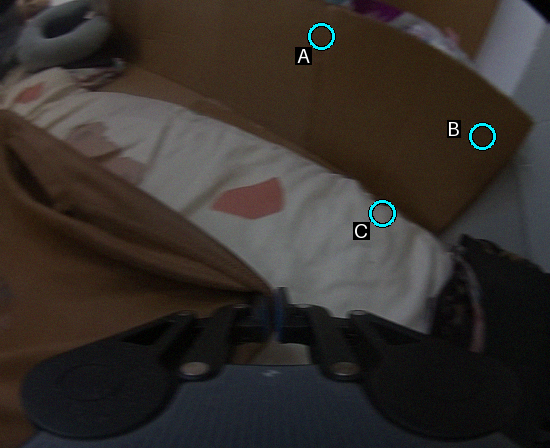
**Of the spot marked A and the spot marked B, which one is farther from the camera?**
spot marked A

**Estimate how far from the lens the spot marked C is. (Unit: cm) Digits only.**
28.0

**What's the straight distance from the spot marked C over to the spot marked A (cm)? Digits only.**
23.0

